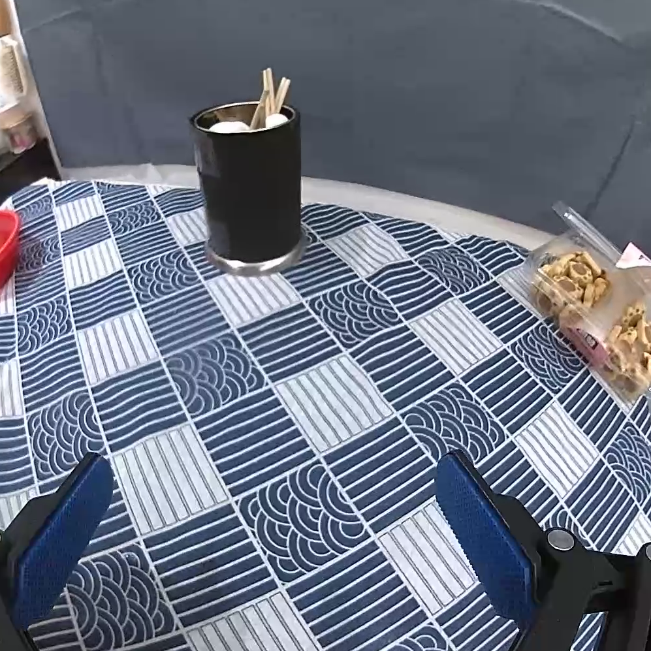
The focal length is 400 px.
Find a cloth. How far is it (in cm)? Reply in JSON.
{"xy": [269, 404], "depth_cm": 32.4}
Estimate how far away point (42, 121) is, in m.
0.600
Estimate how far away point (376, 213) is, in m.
0.497
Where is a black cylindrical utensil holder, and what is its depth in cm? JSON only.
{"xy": [250, 187], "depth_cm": 35.4}
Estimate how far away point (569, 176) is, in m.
0.381
